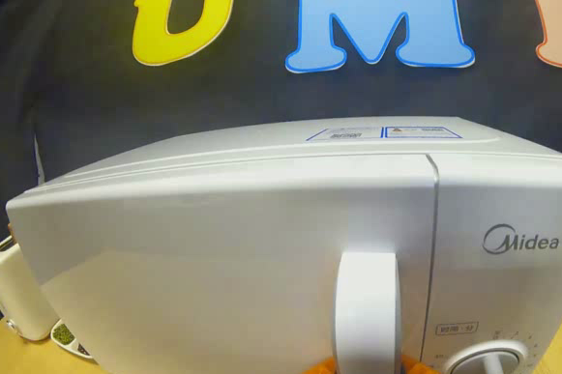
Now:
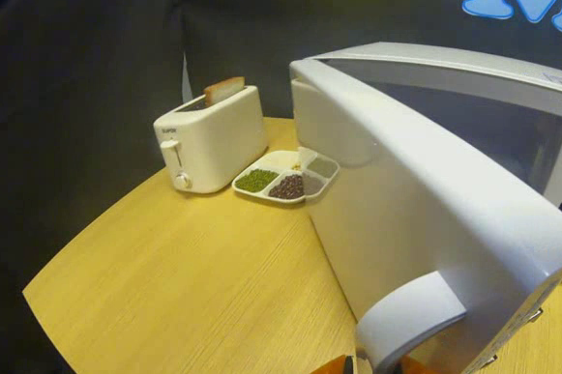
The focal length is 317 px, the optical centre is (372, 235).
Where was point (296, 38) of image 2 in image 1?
[129, 134]
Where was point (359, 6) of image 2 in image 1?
[177, 89]
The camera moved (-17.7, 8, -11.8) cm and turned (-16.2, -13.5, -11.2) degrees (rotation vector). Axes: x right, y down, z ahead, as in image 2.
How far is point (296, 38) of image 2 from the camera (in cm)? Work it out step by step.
In image 1: (129, 134)
Lens distortion: too large to triangulate
Estimated depth ≈ 67.3 cm
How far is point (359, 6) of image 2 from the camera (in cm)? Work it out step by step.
In image 1: (177, 89)
Lens distortion: too large to triangulate
Estimated depth ≈ 57.4 cm
